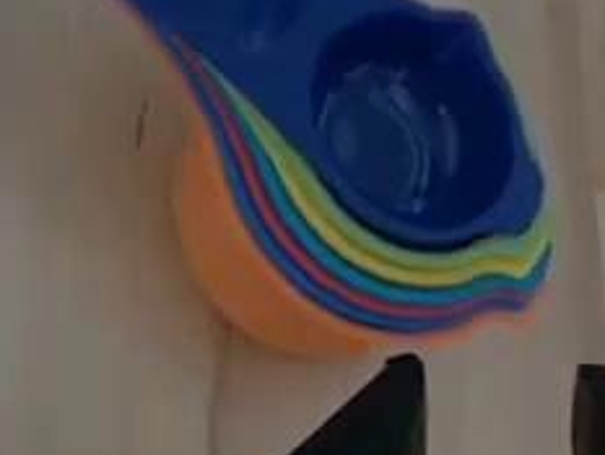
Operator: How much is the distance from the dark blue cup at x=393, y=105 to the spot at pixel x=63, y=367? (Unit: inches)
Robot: roughly 3.9 in
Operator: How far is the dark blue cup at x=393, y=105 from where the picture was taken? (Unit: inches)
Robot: roughly 7.5 in
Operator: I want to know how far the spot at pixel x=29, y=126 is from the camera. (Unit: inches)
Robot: roughly 8.7 in
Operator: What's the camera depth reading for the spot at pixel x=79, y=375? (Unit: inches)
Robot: roughly 8.1 in
